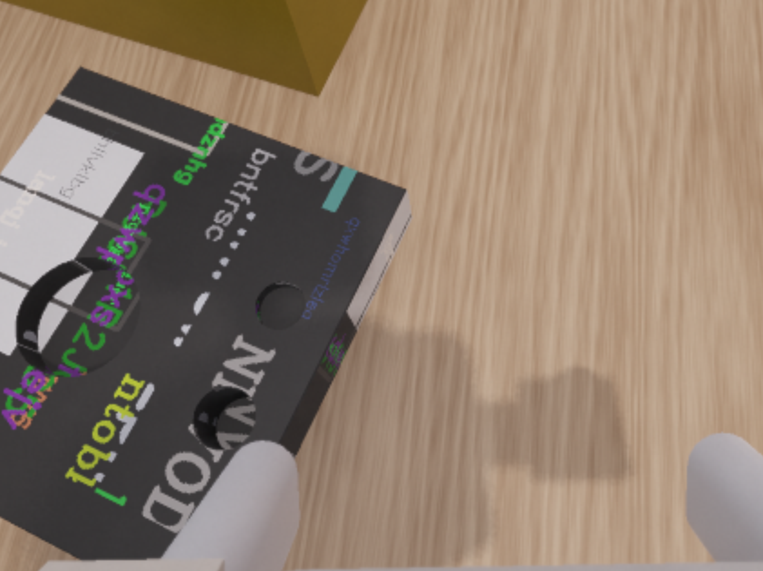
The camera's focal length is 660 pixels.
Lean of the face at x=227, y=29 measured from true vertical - 0 deg
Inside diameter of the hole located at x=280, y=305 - 1.4 cm
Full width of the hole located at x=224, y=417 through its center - 1.6 cm
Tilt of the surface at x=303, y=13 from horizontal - 90 deg
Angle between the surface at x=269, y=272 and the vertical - 89 deg
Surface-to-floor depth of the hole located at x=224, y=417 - 1.7 cm
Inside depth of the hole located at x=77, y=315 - 1.0 cm
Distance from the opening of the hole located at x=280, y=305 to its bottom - 0.4 cm
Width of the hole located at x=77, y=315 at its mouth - 3.4 cm
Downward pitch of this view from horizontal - 70 deg
